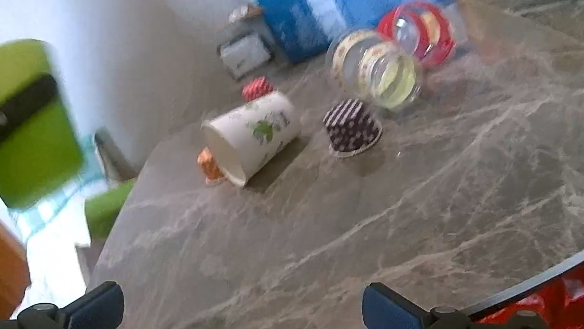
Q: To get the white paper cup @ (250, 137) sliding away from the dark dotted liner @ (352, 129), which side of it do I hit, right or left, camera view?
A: right
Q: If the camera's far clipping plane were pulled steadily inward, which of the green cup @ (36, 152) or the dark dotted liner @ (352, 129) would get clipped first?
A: the dark dotted liner
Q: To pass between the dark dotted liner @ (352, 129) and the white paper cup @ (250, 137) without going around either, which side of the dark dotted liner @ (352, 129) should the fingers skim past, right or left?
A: left
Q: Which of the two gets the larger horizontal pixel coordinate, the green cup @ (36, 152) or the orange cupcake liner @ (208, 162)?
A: the orange cupcake liner
